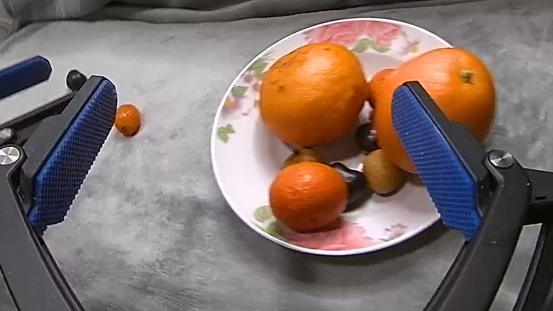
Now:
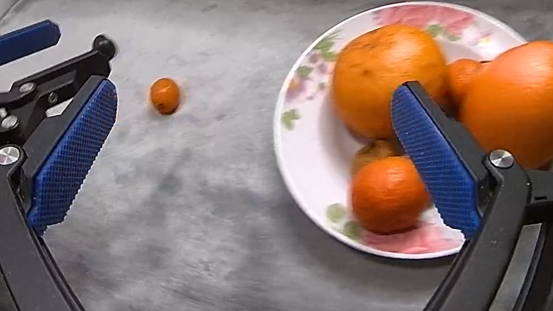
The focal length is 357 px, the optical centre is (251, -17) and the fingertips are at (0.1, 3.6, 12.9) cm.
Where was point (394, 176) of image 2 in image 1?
[302, 178]
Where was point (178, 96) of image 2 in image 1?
[139, 120]
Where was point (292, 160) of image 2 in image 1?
[225, 170]
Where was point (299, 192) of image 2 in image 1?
[229, 197]
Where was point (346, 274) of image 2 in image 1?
[279, 270]
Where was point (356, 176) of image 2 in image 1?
[274, 180]
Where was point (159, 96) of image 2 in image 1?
[121, 120]
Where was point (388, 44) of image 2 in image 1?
[301, 61]
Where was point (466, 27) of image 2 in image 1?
[394, 38]
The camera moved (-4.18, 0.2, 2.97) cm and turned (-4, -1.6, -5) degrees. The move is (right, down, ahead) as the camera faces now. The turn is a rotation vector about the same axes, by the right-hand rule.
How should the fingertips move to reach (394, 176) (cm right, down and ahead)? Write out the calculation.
Same point in image 1: (302, 178)
Lens distortion: too large to triangulate
Depth by eye ≈ 13.1 cm
Right of the camera ≈ 6.3 cm
Down from the camera ≈ 8.5 cm
From the fingertips = (right, down, depth) − fingertips = (6.3, 8.5, 13.1) − (0.1, 3.6, 12.9) = (6.2, 4.9, 0.2) cm
Between the fingers? no
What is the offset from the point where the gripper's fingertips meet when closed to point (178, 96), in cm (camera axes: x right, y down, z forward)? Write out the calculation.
Same point in image 1: (139, 120)
Lens distortion: too large to triangulate
Depth by eye ≈ 25.8 cm
Right of the camera ≈ -5.5 cm
Down from the camera ≈ 8.6 cm
From the fingertips = (right, down, depth) − fingertips = (-5.5, 8.6, 25.8) − (0.1, 3.6, 12.9) = (-5.6, 5.0, 12.9) cm
Between the fingers? no
